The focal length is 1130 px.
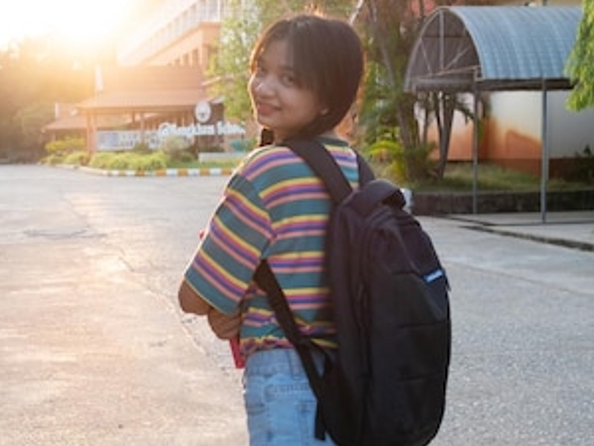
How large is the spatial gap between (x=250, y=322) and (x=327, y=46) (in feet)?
1.96

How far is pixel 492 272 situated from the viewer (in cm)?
1325

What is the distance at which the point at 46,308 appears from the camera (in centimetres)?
1057

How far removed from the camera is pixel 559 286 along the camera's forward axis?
1203 cm

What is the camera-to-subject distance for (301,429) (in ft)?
7.55

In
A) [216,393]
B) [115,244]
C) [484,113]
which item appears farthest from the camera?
[484,113]

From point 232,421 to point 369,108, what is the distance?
20.2m

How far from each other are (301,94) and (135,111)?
5525 cm

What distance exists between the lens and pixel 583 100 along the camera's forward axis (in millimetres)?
17367

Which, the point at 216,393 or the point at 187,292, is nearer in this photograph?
the point at 187,292

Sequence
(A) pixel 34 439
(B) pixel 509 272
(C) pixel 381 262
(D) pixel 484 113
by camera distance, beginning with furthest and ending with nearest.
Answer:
(D) pixel 484 113, (B) pixel 509 272, (A) pixel 34 439, (C) pixel 381 262

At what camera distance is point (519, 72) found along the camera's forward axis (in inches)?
791

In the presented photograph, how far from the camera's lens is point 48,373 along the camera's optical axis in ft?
24.6

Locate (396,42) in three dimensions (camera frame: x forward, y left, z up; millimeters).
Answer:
(25905, -2209, 4030)

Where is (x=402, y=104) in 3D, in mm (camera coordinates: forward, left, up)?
(24864, -2256, 2552)

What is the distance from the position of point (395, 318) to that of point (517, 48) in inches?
739

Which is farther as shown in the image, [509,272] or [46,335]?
[509,272]

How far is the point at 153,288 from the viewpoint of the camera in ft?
39.0

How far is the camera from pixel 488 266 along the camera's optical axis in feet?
45.5

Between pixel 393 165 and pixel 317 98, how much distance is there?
2241 cm

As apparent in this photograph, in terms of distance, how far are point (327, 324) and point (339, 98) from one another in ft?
1.58

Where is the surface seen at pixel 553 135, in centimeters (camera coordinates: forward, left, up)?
(2420, -527, 179)

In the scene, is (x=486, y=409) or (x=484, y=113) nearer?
(x=486, y=409)
